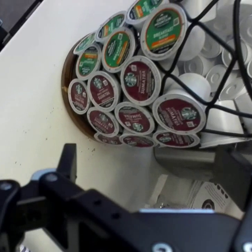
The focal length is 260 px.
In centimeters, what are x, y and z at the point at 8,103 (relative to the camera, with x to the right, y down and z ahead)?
(-16.4, -3.2, 34.5)

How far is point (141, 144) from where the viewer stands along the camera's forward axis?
0.344 metres

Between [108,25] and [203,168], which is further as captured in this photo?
[203,168]

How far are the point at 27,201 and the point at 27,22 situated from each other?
1.097ft

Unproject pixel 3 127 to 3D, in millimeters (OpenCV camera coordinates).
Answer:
(-170, 2, 340)

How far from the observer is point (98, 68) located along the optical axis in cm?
31.2

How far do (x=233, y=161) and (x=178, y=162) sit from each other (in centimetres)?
35.2

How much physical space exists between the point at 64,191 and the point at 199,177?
1.443ft

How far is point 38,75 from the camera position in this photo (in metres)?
0.372

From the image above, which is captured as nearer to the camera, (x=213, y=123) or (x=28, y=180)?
(x=213, y=123)

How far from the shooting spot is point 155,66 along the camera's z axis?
24.3 centimetres

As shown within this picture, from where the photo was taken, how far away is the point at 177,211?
9.9 centimetres

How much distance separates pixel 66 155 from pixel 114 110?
0.176 metres

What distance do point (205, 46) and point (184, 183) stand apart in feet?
1.053

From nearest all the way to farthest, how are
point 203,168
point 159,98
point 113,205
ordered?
point 113,205, point 159,98, point 203,168

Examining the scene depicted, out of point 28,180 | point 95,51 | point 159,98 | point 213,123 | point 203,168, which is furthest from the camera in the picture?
point 203,168

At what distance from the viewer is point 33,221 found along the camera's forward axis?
4.35 inches

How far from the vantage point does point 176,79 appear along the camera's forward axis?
0.779ft

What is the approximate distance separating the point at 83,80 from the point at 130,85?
0.085 metres

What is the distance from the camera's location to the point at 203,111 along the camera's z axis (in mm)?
231

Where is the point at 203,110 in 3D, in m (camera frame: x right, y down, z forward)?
(0.065, -0.013, 0.231)

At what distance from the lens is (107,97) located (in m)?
0.301

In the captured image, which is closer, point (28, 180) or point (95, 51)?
point (95, 51)
